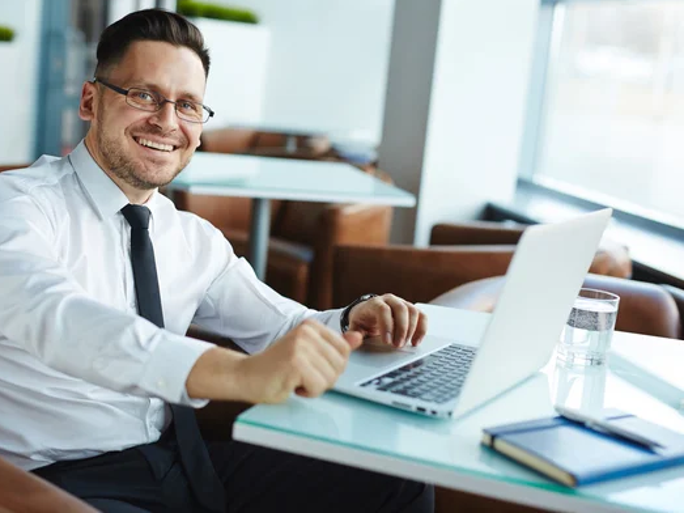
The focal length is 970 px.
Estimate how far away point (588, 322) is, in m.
1.730
